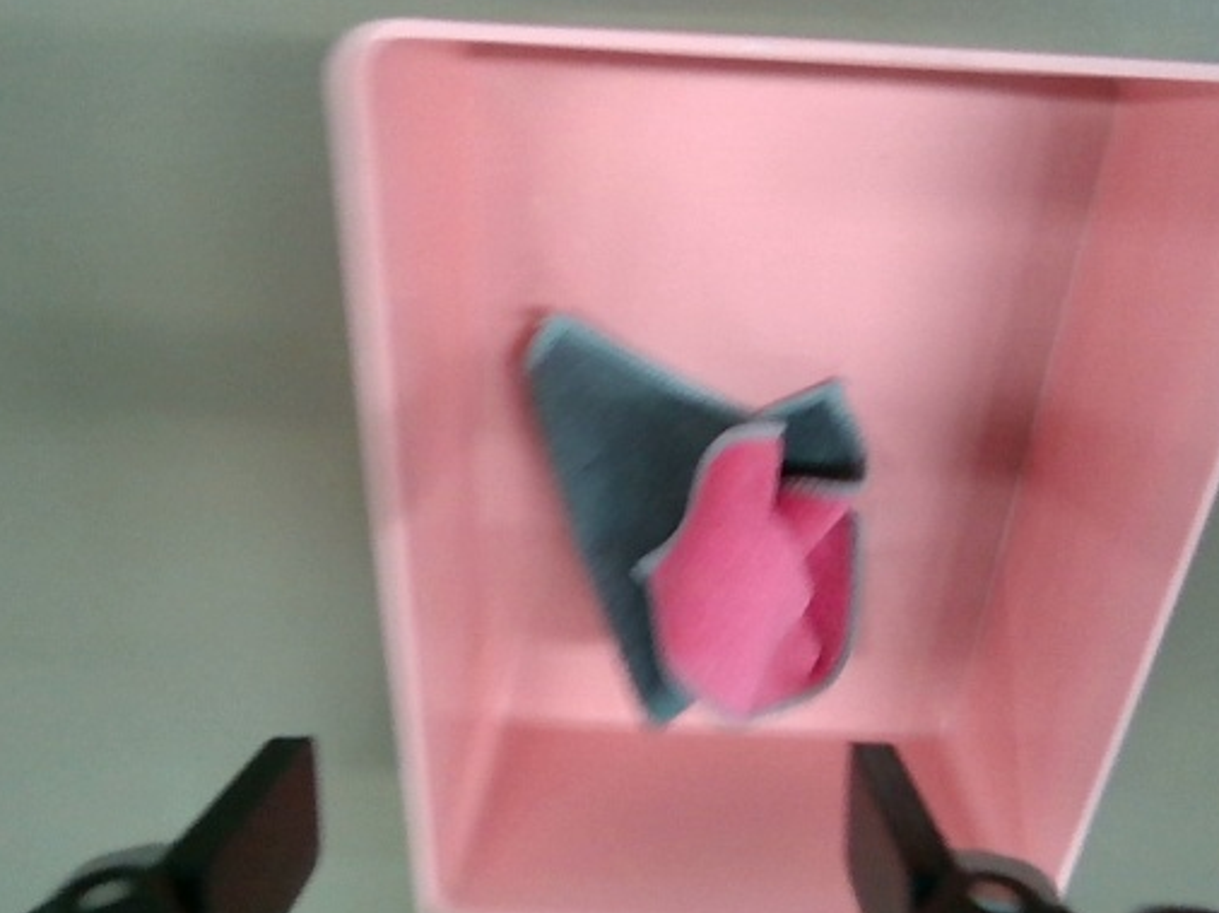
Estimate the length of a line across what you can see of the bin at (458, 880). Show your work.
Real size ≈ 24.5 cm
Opposite edges: (367, 473), (1204, 515)
Apparent size = sqrt((1204 - 367)^2 + (515 - 473)^2) = 838 px
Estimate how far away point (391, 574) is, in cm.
28.4
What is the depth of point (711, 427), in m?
0.357
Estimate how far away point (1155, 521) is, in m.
0.291
